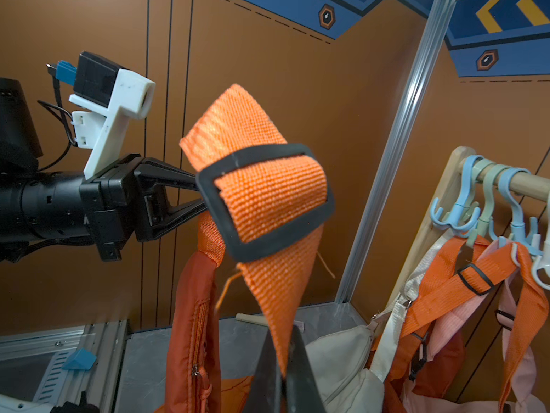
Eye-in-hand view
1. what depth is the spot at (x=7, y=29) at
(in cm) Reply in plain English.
In this image, the depth of the spot at (x=7, y=29) is roughly 38.6 centimetres.
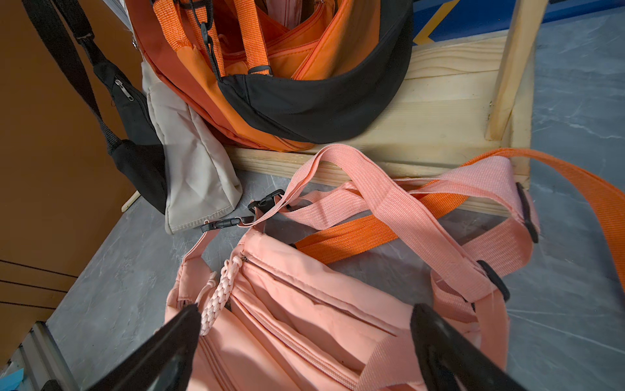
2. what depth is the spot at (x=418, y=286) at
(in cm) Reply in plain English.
In this image, the depth of the spot at (x=418, y=286) is roughly 23.9 centimetres.
